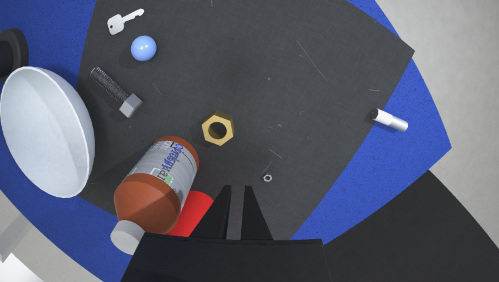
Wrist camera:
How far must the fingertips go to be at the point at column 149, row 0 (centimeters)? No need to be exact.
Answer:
22 cm, roughly.
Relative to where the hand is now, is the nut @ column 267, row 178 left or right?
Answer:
I'm going with right.
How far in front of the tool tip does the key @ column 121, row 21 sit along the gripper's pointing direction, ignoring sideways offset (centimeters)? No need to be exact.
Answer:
About 12 cm, forward only.
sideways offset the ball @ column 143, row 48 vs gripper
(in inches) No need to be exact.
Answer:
Roughly 4 in to the left for the ball @ column 143, row 48.
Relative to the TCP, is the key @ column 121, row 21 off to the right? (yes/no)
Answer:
No
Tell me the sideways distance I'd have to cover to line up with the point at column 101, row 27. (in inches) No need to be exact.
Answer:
Close to 7 in to the left.
